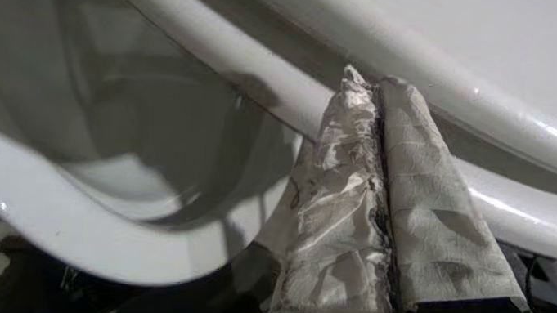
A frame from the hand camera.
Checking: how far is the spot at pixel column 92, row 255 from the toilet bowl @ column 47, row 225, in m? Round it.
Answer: 0.04 m
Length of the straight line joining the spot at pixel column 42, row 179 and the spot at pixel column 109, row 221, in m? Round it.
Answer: 0.06 m
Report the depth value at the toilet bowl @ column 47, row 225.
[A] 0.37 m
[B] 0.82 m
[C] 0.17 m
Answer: A
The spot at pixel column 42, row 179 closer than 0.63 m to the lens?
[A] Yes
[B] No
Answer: A
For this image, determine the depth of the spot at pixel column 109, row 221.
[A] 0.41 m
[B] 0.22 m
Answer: A
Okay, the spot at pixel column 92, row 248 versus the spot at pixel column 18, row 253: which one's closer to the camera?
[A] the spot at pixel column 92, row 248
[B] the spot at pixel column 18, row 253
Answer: A
